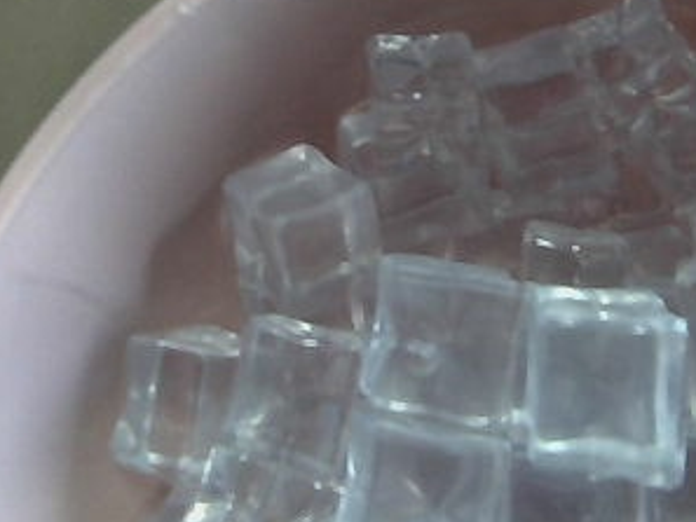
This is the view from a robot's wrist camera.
So how far away from us is the ice at <603, 378> in this picture? Spell it out. Answer: Seventeen centimetres
Is the breadth of the ice at <603, 378> smaller than 1.2 centimetres? Answer yes or no. Answer: No
